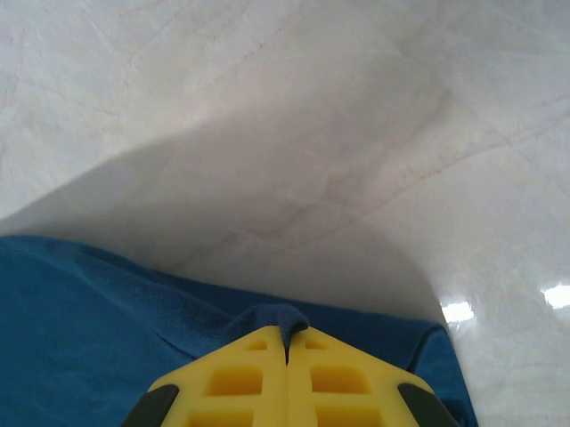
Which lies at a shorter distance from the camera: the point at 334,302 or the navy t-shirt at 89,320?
The point at 334,302
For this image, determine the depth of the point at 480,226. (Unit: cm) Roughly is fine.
Around 13 cm
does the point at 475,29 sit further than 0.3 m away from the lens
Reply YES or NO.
NO
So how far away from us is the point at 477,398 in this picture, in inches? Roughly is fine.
Around 6 in
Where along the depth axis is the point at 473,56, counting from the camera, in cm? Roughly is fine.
Around 11 cm
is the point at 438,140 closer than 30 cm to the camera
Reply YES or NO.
YES
